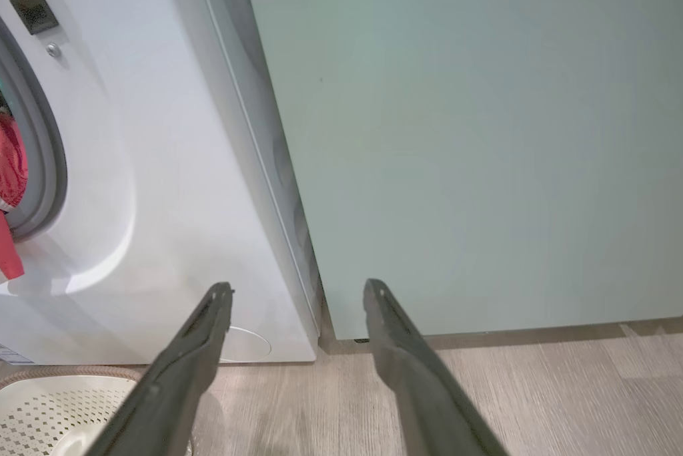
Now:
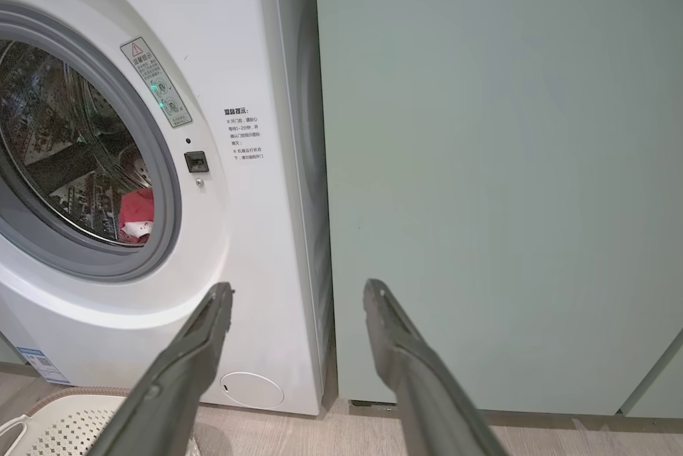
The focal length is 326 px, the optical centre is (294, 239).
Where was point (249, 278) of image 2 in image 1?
[178, 201]
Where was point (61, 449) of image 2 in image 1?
[28, 439]
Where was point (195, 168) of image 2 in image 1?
[39, 26]
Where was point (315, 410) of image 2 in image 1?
[311, 355]
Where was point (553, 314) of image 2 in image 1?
[627, 188]
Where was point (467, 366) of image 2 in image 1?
[498, 280]
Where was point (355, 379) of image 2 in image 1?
[354, 315]
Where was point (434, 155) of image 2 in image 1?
out of view
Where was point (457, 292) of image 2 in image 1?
[487, 173]
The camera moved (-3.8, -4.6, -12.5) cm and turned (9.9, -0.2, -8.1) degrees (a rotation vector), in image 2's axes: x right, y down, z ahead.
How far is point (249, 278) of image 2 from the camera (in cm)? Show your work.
Match in image 1: (178, 201)
Lens distortion: small
Without the rotation = (178, 201) rotated by (-9.9, 0.2, 8.1) degrees = (183, 242)
Parallax in x = 183 - 249 = -66 px
Pixels from centre = 183 - 294 = -111 px
Depth = (focal length * move right - pixels from centre * move ahead) / parallax = (326 * (-3.8) - (-111) * (-12.5)) / (-66) = (-1238.8 - 1387.5) / (-66) = -2626.3 / (-66) = 39.8 cm
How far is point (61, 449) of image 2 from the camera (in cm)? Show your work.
Match in image 1: (28, 439)
Lens distortion: too large to triangulate
Depth by eye ~ 52.7 cm
